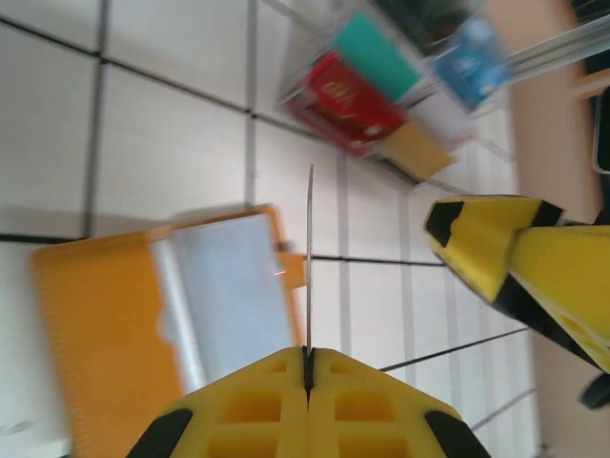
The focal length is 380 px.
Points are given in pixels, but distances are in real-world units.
**Measure the straight-line distance from the spot at (157,198) to the spot at (326,281).**
14.8 cm

**Kindly provide the distance between the spot at (301,44) and the spot at (534,126).**
62.7 cm

**How far would I have to move to get from the spot at (574,161) to the spot at (58,84) in a straight line?**
79.7 cm

**Say the depth of the spot at (58,84).**
18.5 cm

**Is the spot at (574,161) or is the spot at (157,198) the farther one from the camera?**
the spot at (574,161)

